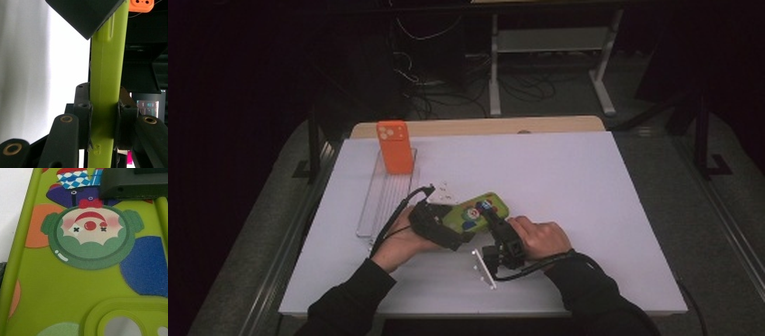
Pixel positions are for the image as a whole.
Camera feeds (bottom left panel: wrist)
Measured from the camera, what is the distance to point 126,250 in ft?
0.260

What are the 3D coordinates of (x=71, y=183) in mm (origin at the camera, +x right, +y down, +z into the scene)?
(-7, -34, 101)

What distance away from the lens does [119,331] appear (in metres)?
0.149

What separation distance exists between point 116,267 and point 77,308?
0.021 meters

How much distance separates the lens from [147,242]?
8.2 centimetres

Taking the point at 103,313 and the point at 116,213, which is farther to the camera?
the point at 116,213

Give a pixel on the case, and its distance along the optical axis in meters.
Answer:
(90, 274), 0.074 meters

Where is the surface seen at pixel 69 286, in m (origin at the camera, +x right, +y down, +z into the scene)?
(-0.006, 0.013, 0.071)

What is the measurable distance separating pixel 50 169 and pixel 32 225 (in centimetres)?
4.0

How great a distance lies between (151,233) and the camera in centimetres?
8.4

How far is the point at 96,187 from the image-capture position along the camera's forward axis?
0.327ft

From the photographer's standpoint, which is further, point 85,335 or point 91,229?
point 91,229

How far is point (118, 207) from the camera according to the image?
93 millimetres

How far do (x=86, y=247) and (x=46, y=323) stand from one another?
0.109ft

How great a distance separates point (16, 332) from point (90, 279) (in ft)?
0.104

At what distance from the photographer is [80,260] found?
0.077 meters

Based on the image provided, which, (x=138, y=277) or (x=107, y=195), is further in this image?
(x=107, y=195)

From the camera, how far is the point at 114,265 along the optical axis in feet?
0.247
